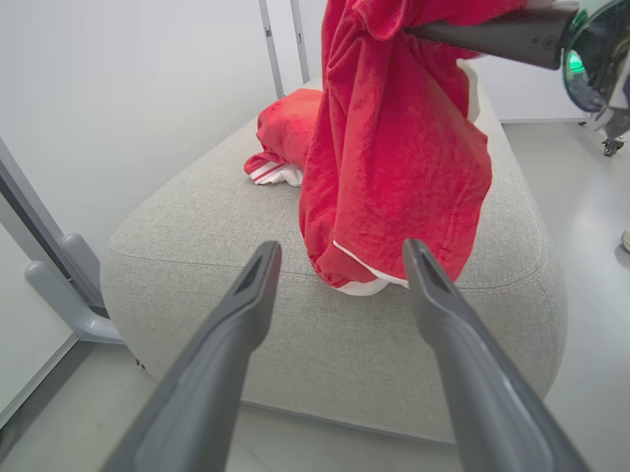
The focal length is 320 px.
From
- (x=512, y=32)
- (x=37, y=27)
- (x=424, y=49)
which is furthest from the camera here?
(x=37, y=27)

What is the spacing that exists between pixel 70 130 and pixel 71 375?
48.7 cm

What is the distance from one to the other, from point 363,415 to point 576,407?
0.349m

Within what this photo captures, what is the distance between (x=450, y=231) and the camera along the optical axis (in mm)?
176

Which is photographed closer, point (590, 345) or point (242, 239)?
point (242, 239)

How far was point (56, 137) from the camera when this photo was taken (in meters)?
0.620

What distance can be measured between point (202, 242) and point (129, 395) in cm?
44.9

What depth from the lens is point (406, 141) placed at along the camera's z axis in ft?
0.528

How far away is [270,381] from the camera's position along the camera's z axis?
1.278 feet

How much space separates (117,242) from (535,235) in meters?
0.482

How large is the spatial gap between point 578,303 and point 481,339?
71.6 centimetres

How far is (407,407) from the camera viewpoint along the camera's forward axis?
1.086 feet

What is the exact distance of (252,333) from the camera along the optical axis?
8.8 centimetres

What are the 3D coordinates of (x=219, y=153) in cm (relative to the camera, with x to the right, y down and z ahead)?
(-15.6, -13.8, 54.7)

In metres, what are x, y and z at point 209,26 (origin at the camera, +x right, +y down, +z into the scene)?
(-0.318, -0.637, 0.980)

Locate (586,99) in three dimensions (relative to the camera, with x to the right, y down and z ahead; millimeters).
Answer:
(109, -55, 114)

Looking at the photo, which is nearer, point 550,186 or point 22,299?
point 22,299

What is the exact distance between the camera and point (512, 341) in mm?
260

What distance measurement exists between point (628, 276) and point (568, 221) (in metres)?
0.210

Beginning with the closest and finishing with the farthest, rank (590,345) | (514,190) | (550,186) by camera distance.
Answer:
(514,190), (590,345), (550,186)

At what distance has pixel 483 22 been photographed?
0.125m

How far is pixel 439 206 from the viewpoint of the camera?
0.172 m

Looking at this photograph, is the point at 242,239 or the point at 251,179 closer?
the point at 242,239
